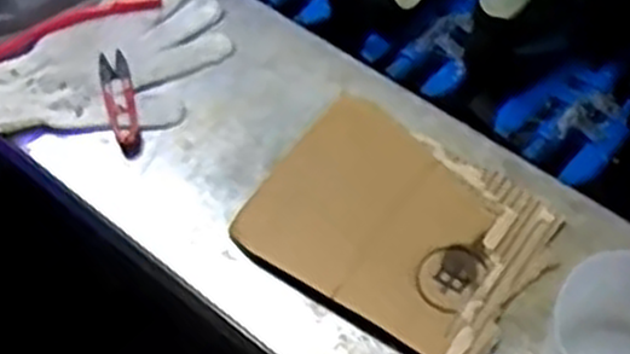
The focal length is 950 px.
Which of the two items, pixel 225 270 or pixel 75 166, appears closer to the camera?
pixel 225 270

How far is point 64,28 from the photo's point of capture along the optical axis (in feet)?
2.748

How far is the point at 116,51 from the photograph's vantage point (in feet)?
2.707

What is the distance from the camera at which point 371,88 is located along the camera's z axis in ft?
2.524

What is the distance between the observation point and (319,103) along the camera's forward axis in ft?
2.542

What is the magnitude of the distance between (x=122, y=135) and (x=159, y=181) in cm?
5.6

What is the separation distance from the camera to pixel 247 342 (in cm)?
66.1

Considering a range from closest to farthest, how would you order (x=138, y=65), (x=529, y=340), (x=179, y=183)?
(x=529, y=340), (x=179, y=183), (x=138, y=65)

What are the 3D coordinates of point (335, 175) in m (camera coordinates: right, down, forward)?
(0.016, -0.001, 0.719)

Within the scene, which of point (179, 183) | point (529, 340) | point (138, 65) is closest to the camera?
point (529, 340)

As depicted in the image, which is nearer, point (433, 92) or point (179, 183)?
point (179, 183)

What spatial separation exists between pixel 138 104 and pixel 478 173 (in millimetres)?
283

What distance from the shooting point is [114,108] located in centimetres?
77.9

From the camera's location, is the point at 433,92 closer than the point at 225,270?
No

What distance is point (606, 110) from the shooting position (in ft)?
2.596

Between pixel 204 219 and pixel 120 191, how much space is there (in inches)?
3.10

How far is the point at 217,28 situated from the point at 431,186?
25.2cm

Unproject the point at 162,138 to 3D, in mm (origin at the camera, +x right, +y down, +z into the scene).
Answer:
(-123, -31, 771)

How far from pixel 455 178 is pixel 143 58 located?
0.292m

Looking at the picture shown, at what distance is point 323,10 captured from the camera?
89.9 centimetres

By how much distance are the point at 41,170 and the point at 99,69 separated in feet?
0.335

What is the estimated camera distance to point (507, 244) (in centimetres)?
67.9

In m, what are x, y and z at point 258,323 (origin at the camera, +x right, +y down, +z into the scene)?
(-0.039, 0.101, 0.661)
